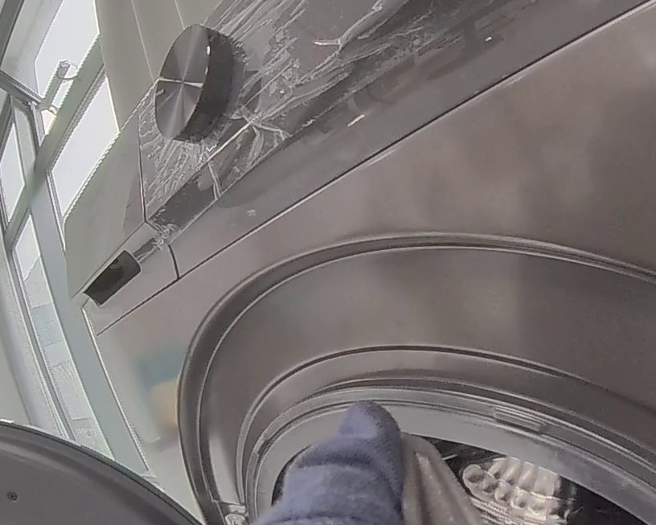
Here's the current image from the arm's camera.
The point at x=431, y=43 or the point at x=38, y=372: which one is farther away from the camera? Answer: point at x=38, y=372
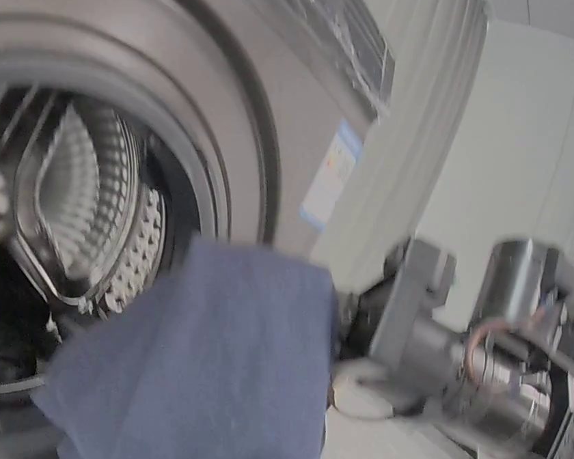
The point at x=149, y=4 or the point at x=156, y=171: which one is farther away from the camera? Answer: point at x=156, y=171
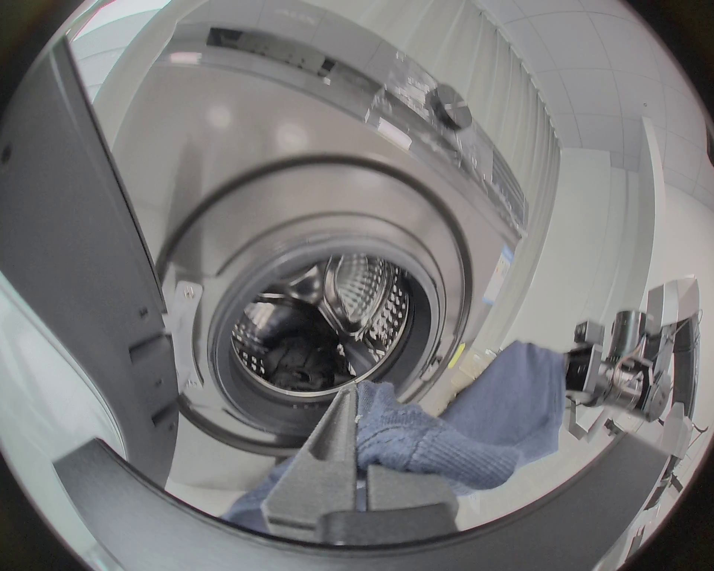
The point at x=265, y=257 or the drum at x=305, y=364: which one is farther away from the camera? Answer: drum at x=305, y=364
